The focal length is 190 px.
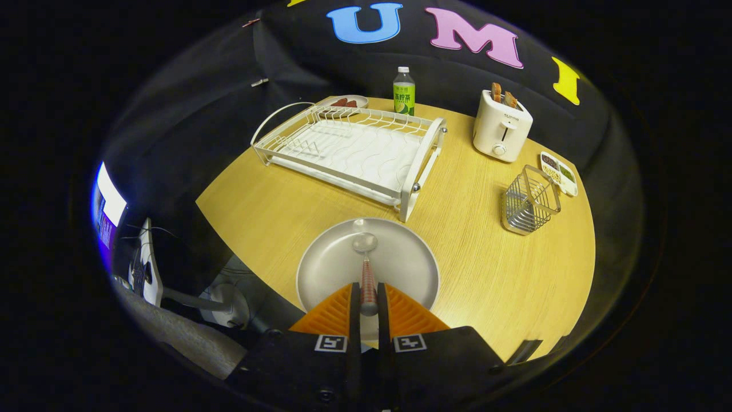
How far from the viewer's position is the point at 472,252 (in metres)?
0.248

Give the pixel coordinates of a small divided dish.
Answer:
[559,171]

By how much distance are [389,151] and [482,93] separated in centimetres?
32.6

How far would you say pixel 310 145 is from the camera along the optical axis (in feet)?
1.460

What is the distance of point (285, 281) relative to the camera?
0.252m

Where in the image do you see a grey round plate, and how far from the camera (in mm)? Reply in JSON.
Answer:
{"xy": [332, 269], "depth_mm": 249}

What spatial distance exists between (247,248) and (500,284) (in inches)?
17.07

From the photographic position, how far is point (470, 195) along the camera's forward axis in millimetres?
311

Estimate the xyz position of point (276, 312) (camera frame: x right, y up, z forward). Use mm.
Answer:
(-546, -655, 839)

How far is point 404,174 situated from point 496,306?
306 millimetres

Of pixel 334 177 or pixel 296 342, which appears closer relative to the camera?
pixel 296 342

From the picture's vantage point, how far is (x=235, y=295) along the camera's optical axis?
2.894ft

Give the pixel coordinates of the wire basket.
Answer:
[529, 201]

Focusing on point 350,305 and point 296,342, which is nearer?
point 296,342

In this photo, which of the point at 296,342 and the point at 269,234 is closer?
the point at 296,342

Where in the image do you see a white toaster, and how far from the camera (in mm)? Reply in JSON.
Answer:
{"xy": [502, 129], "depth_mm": 287}

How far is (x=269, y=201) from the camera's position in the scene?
1.159 feet

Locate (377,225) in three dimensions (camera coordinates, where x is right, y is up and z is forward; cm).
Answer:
(1.0, -1.9, 26.9)

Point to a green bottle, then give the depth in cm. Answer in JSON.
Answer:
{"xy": [404, 92], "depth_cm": 38.4}

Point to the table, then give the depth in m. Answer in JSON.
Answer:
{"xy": [274, 212], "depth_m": 0.336}

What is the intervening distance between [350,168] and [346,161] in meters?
0.032

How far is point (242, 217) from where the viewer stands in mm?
336

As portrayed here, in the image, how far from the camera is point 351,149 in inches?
16.01
